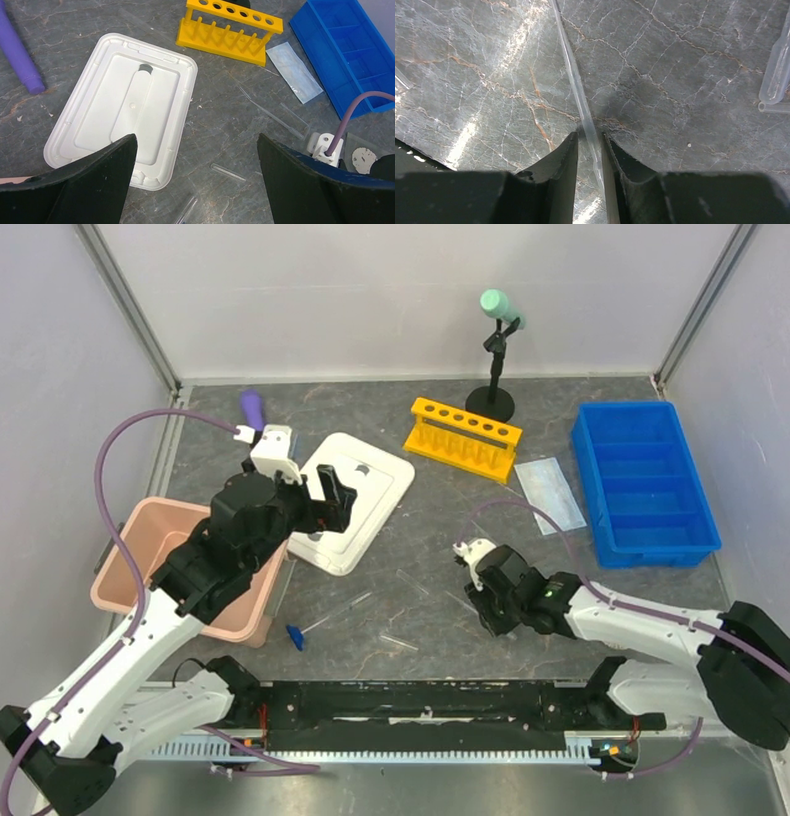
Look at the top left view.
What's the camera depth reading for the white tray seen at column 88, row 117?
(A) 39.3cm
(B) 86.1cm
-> (A)
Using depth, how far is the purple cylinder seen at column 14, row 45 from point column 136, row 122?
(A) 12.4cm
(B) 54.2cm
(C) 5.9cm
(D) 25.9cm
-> (D)
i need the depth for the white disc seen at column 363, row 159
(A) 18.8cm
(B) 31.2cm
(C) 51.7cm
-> (C)
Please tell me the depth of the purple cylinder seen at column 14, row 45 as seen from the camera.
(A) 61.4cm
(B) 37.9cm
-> (B)
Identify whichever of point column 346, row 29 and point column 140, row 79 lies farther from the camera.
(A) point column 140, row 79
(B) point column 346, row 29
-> (B)
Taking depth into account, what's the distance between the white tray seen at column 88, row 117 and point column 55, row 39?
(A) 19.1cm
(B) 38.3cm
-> (A)
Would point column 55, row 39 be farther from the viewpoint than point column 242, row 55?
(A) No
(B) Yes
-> (A)
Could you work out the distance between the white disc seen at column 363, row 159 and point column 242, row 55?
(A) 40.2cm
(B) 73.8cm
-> (A)
